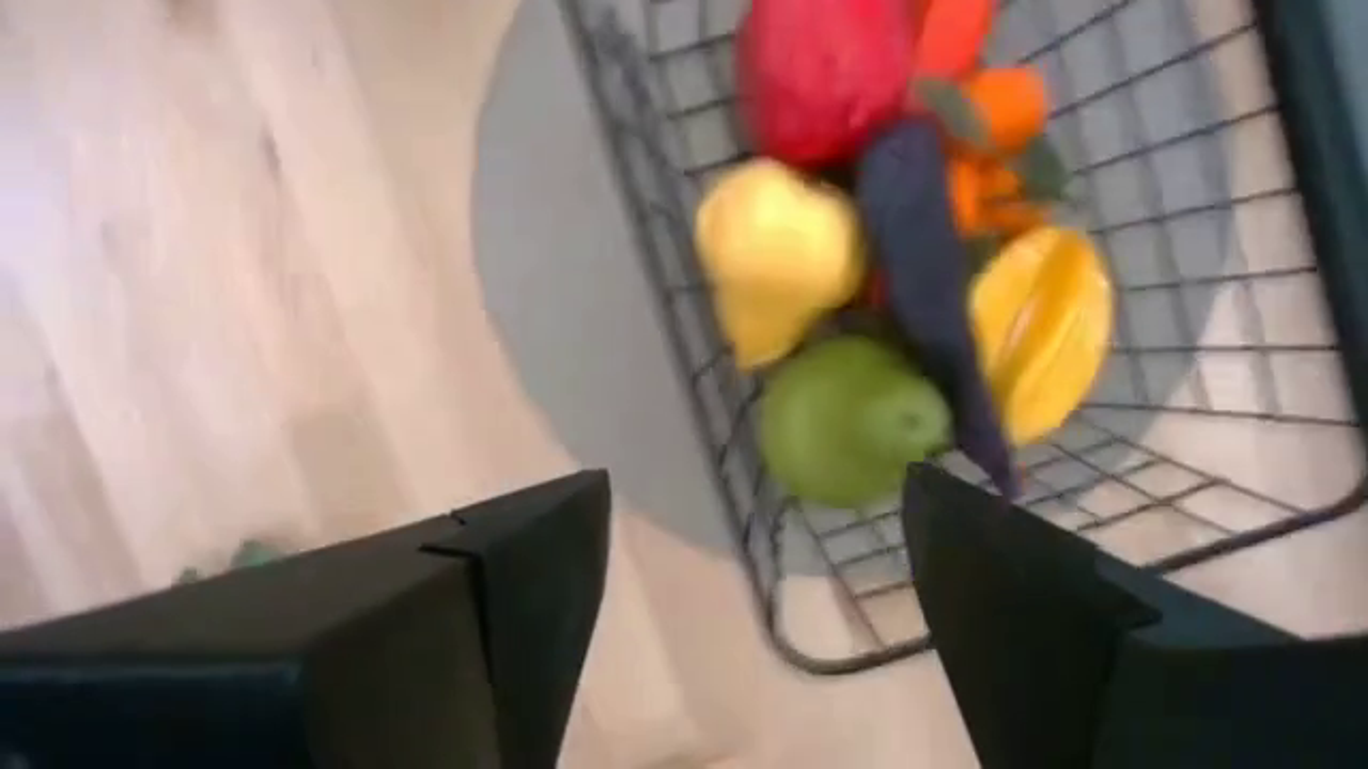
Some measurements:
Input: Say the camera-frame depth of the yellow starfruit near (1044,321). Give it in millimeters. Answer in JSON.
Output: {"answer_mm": 285}
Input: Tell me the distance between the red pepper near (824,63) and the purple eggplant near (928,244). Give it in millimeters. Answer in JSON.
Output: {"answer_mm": 85}
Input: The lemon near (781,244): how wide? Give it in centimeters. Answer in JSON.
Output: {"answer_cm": 6.6}
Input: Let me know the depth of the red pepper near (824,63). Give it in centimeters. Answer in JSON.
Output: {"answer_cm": 27.5}
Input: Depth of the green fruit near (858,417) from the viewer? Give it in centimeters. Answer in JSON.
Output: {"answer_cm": 27.5}
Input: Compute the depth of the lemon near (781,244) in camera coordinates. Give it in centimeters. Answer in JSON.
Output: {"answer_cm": 27.9}
